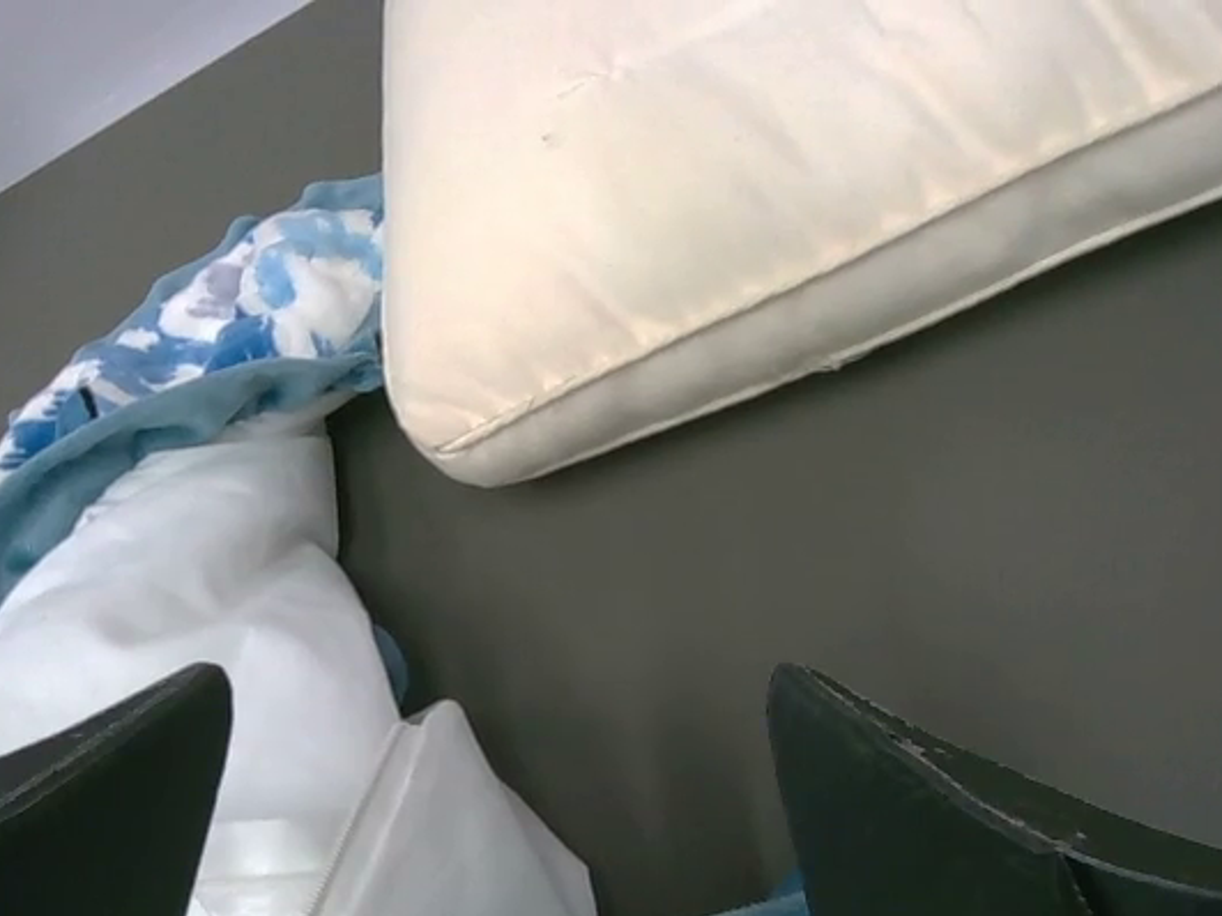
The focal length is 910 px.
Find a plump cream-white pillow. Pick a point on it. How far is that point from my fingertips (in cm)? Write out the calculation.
Where the fingertips would meet: at (497, 682), depth ≈ 14.9 cm
Plump cream-white pillow: at (666, 208), depth ≈ 23.4 cm
Ahead = object depth − fingertip depth = 23.4 − 14.9 = 8.5 cm
Right of the fingertips ≈ 4.2 cm
Down from the fingertips ≈ -11.2 cm
Straight-line distance = √(ahead² + right² + down²) = √(8.5² + 4.2² + (-11.2)²) = 14.7 cm
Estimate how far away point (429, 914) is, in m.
0.19
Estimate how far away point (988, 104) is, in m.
0.20
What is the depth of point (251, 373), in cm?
30.9
